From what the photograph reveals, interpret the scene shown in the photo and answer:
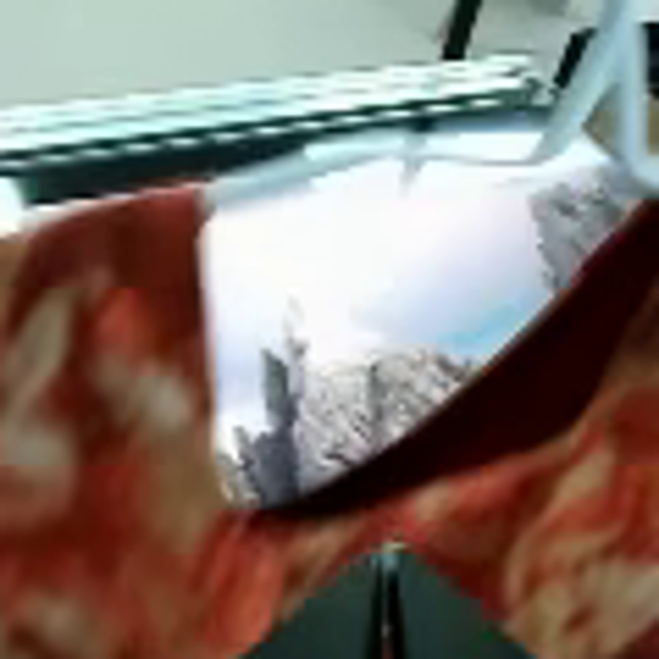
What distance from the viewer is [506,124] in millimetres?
1346

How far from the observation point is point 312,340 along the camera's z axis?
3.528 ft

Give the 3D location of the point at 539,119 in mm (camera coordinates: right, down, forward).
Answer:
(215, -215, 1370)

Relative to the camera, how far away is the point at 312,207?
1203mm

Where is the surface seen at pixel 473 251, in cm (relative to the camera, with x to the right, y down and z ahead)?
(13.1, -7.0, 121.1)

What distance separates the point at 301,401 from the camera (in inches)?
40.22

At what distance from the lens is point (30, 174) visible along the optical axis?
1093 mm

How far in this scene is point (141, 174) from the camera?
3.692ft

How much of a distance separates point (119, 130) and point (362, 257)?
236 millimetres

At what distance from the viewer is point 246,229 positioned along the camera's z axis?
1.16 m

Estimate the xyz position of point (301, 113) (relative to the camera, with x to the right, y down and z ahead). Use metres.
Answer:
(-0.025, -0.199, 1.238)

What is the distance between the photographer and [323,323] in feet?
3.58

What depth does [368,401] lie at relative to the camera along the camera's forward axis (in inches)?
40.83
